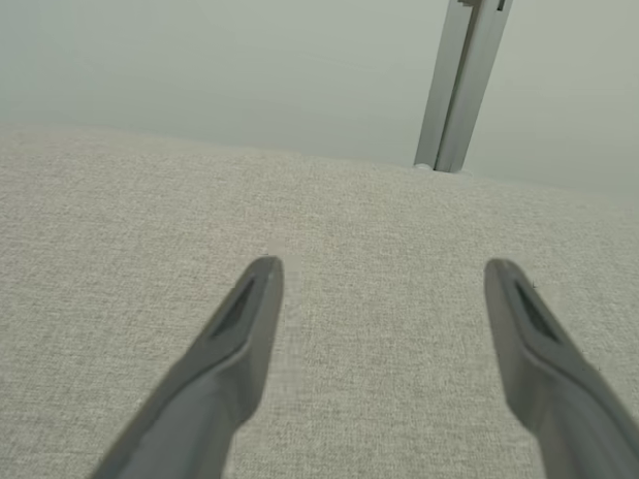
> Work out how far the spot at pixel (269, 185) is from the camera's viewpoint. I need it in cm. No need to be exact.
It's roughly 37 centimetres from the lens.
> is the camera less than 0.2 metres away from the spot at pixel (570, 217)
No.
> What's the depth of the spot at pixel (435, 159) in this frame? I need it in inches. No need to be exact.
The camera is 29 inches from the spot at pixel (435, 159).
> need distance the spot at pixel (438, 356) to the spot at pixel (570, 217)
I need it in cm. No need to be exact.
My estimate is 21 centimetres.
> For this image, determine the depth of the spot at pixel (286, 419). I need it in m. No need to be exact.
It's roughly 0.21 metres from the lens.
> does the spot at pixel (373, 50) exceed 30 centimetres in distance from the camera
Yes.
